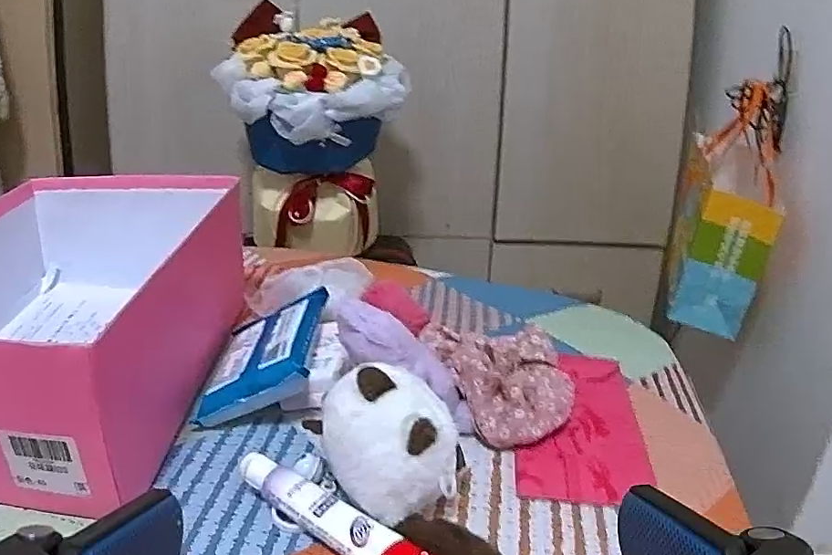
With respect to the white panda plush, the pink dotted cloth at (517,394) is positioned to the right in the frame.
In image terms, the vertical direction the pink box at (97,349) must move to reach the white panda plush is down.
If the robot picked up the pink dotted cloth at (517,394), it would carry it to the pink box at (97,349) by moving it to the left in the frame.
